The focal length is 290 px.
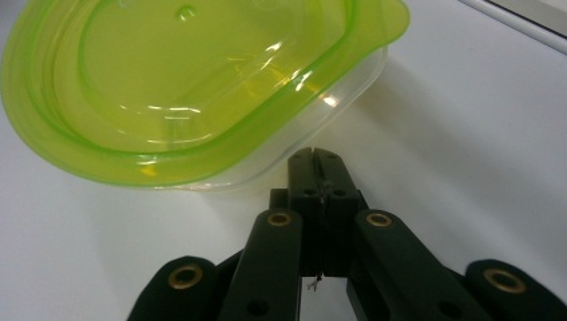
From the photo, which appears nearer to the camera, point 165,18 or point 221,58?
point 221,58

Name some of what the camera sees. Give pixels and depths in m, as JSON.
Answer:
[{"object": "lime-green lid", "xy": [186, 86], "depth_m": 0.136}]

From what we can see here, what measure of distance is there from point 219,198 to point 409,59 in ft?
0.35

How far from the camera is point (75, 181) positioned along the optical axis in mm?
136

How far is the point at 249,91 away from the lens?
12.6 centimetres

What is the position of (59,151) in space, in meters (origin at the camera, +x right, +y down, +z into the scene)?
(-0.102, -0.004, 0.132)

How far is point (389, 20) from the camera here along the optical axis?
0.449ft

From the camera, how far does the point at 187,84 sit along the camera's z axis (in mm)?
136

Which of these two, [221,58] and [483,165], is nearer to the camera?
[483,165]

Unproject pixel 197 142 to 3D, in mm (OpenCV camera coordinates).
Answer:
(-34, -7, 116)

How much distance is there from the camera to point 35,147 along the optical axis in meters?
0.14

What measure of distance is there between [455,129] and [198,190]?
110 mm

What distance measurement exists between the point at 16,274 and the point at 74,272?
26 millimetres

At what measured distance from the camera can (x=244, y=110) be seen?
0.12 metres

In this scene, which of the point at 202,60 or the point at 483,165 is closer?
the point at 483,165

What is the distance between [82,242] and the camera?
4.80 inches

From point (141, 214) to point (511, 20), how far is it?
0.19 meters

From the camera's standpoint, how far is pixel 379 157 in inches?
4.65
